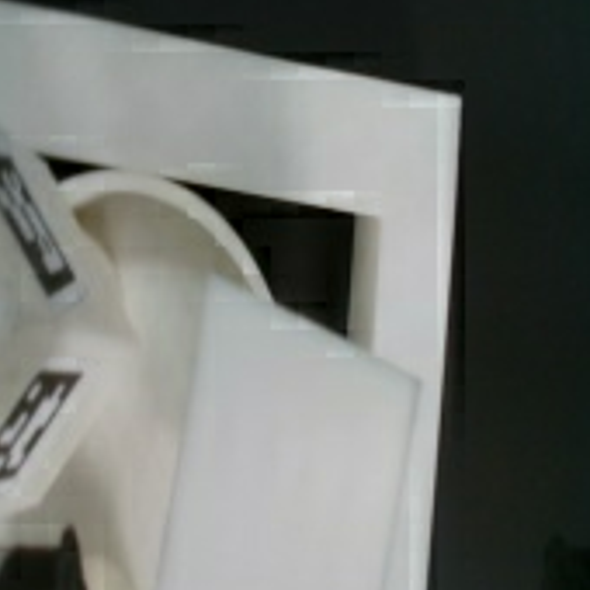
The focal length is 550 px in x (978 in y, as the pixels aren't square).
does point [262, 192] sit closer to the lens than point [307, 209] does
(yes/no) Yes.
camera to point [546, 144] distance pls
(in inches) 7.2 inches.
Depth to point [504, 279], please. (in inches) 7.2 inches.
Which of point [234, 380] or point [168, 321] is the shorter distance from the camera? Point [234, 380].
From the camera's point of view, is point [46, 85] more than 2 inches away? (yes/no) Yes.
